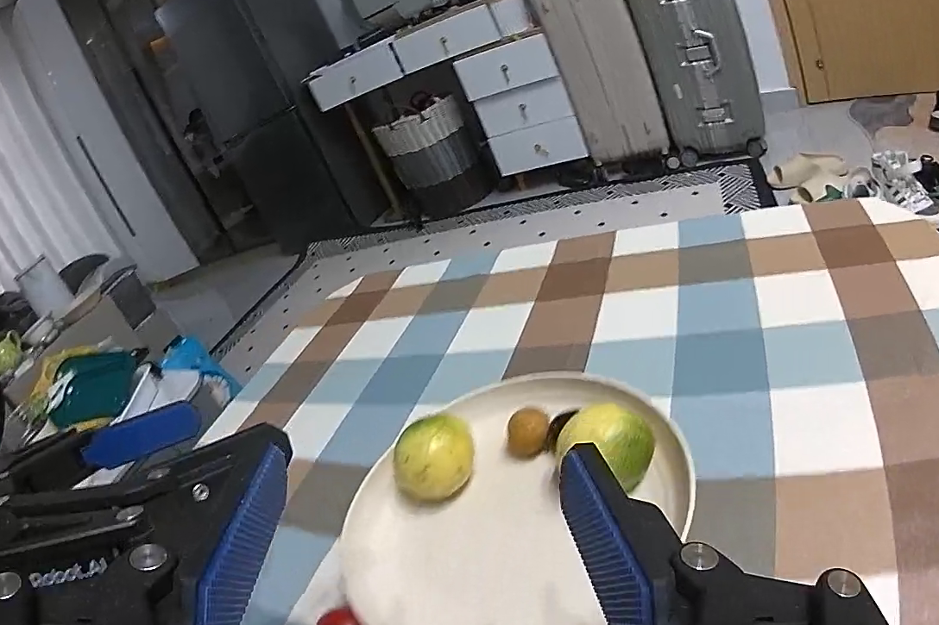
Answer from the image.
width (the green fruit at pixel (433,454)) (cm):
5
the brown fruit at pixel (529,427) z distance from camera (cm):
31
